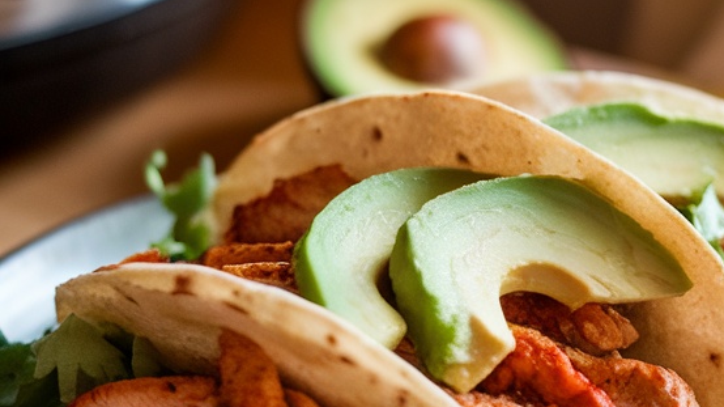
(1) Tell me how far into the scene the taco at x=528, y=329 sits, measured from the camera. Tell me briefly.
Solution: Seen from the camera, the taco at x=528, y=329 lies at a depth of 59.7 centimeters.
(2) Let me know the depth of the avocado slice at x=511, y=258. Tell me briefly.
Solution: In camera coordinates, the avocado slice at x=511, y=258 has a depth of 58.6 centimeters.
